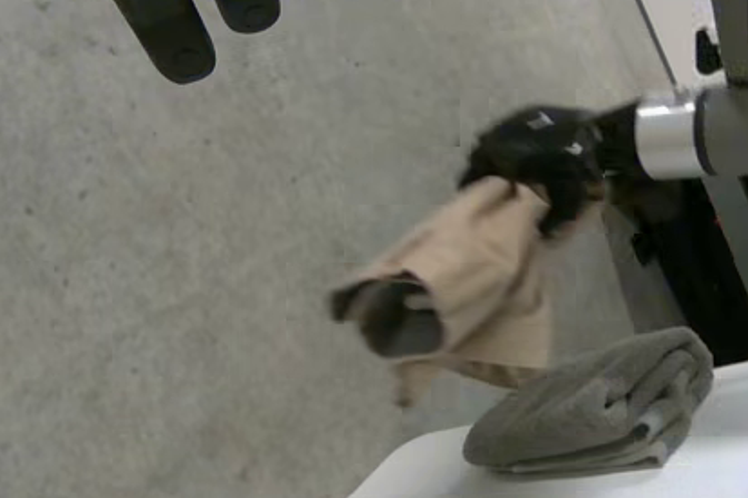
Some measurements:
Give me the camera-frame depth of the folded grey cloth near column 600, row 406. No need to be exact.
60 centimetres or so.

